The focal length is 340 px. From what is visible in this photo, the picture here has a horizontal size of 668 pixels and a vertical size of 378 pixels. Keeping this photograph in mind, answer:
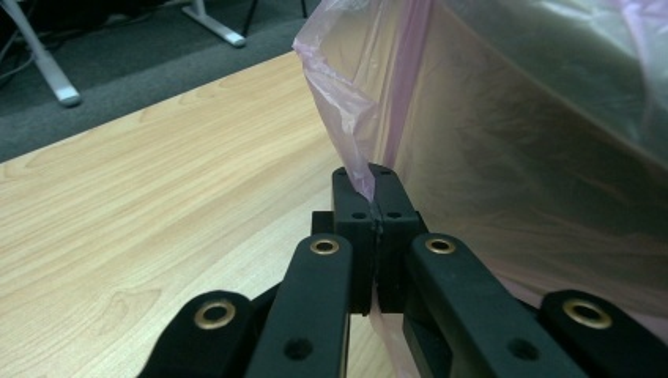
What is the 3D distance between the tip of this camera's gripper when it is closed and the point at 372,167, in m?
0.016

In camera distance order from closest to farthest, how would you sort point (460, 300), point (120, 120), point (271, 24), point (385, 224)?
point (460, 300) → point (385, 224) → point (120, 120) → point (271, 24)

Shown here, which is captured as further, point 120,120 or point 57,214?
point 120,120

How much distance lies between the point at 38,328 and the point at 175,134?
6.89 inches

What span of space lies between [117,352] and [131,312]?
22mm

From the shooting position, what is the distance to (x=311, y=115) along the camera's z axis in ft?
1.132

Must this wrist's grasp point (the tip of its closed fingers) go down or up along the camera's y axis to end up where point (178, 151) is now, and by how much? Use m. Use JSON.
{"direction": "up", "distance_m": 0.040}

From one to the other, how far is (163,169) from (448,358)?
0.899 feet

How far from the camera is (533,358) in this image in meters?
0.049

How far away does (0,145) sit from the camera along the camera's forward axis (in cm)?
114.0

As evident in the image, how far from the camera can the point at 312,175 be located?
0.291 metres

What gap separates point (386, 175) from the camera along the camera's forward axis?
0.112m

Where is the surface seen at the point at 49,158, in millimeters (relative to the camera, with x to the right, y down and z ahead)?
(-234, -25, 279)

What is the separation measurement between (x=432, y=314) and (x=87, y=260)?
0.242 metres

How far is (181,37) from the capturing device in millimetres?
1711

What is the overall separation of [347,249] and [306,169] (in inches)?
8.84

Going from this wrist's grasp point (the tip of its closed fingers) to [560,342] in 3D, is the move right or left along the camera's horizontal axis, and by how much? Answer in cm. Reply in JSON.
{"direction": "right", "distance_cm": 2.7}

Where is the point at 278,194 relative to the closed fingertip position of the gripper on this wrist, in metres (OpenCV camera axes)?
(-0.054, -0.003, 0.160)

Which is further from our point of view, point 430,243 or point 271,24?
point 271,24

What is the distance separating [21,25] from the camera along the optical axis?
4.336ft

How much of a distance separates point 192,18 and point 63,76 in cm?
74.9

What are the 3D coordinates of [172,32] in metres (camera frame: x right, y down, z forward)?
(-0.824, -0.801, 1.733)

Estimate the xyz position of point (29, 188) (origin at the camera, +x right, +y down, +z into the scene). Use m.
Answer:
(-0.232, -0.001, 0.258)

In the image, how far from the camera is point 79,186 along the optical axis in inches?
10.35

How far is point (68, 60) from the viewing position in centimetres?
149.1

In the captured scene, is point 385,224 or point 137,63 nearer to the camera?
point 385,224

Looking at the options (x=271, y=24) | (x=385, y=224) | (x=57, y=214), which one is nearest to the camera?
(x=385, y=224)
